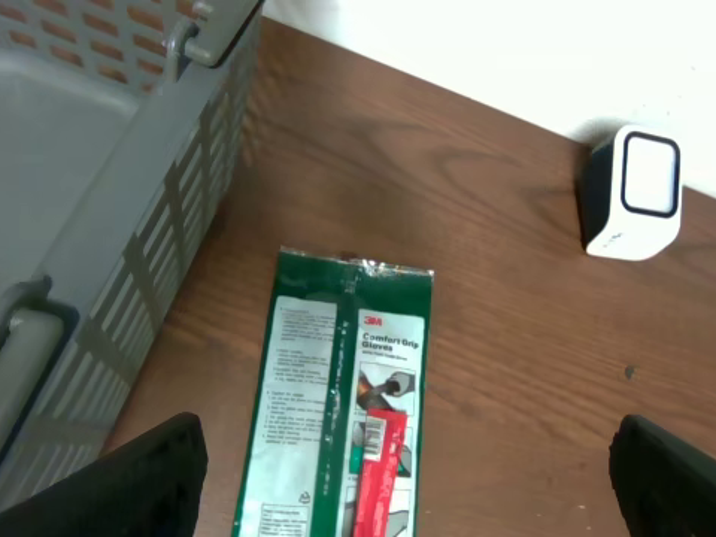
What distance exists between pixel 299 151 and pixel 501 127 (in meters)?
0.238

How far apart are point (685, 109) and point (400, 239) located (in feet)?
1.121

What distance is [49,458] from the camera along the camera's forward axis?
0.769ft

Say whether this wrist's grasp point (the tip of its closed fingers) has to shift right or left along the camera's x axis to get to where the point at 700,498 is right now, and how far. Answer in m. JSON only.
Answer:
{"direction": "right", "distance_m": 0.040}

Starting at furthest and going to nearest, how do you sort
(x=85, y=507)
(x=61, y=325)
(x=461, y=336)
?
(x=461, y=336), (x=61, y=325), (x=85, y=507)

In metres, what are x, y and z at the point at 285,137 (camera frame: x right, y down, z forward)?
(-0.069, -0.128, 0.482)

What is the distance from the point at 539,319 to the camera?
468mm

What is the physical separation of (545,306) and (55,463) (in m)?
0.409

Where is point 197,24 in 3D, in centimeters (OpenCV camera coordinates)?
(-8.7, -13.4, 27.5)

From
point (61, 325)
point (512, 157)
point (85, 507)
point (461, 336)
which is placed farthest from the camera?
point (512, 157)

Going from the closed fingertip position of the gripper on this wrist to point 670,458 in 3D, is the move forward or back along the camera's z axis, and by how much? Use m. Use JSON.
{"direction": "back", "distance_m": 0.023}

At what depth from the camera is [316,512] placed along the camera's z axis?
35.6 cm

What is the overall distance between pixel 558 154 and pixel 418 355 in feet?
1.011

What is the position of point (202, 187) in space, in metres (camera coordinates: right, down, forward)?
(-0.096, -0.051, 0.313)

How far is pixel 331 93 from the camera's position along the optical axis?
514 mm

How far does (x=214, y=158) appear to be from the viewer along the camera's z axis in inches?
12.45

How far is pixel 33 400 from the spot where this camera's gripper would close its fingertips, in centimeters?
15.2

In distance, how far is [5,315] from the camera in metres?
0.181

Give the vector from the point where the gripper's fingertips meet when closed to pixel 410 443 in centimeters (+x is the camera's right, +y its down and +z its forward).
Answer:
(3.6, 10.9, 29.8)

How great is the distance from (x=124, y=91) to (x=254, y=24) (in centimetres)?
21.1

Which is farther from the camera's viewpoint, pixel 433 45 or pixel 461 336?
pixel 433 45

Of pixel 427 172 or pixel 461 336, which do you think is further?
pixel 427 172

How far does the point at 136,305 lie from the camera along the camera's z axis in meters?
0.271

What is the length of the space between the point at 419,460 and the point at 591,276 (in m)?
0.270

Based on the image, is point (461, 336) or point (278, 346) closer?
point (278, 346)

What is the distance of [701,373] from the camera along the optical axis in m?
0.485

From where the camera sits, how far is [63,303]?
19.7 cm
